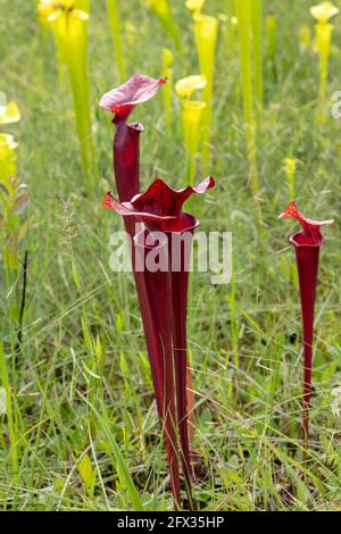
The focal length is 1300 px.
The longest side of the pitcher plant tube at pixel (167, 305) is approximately 0.6 metres.
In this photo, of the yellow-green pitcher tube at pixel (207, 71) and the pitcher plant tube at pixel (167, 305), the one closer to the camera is the pitcher plant tube.
